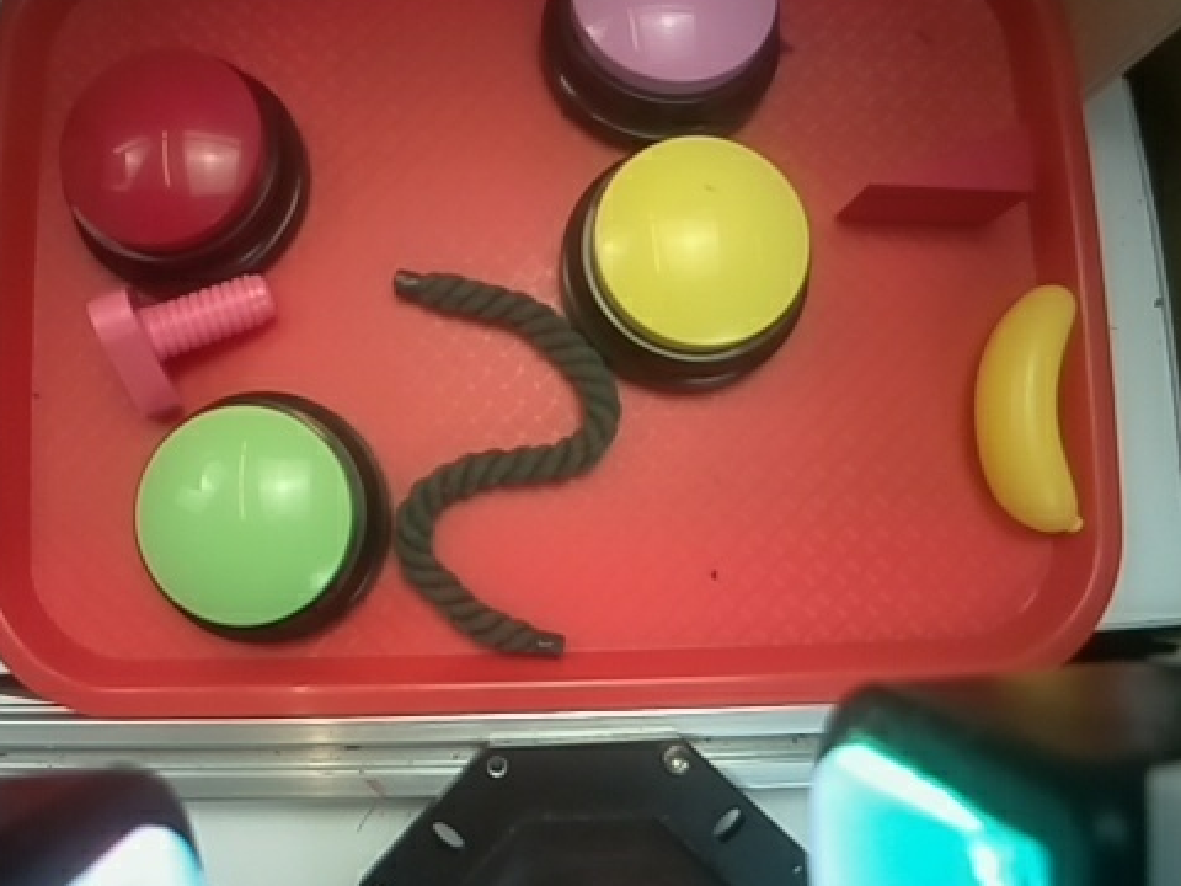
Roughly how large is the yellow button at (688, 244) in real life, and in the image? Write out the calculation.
Actual size ≈ 7.0 cm
Endpoints: (594, 244), (808, 244)
Size in the image = 808 - 594 = 214 px
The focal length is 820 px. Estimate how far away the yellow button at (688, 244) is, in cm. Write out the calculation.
Depth = focal length · actual size / size in the image = 820 · 7.0 / 214 = 26.8 cm
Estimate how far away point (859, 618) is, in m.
0.292
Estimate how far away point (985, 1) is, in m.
0.302
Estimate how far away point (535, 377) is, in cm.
29.5
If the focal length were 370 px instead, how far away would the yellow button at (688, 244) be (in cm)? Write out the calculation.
Depth = focal length · actual size / size in the image = 370 · 7.0 / 214 = 12.1 cm
